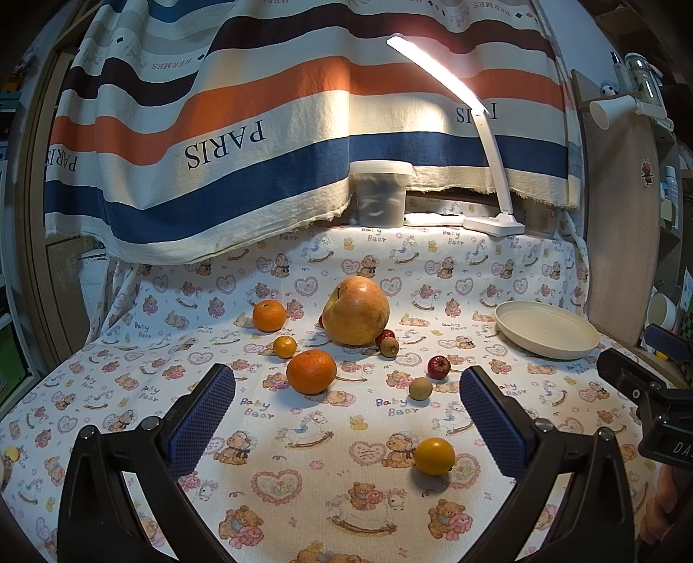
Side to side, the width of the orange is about 4.9 centimeters.
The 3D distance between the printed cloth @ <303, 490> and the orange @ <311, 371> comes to 11.2 centimeters.
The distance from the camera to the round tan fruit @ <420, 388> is 23.5 centimeters.
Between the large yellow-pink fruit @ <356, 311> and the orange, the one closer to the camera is the orange.
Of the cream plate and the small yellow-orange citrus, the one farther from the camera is the cream plate.
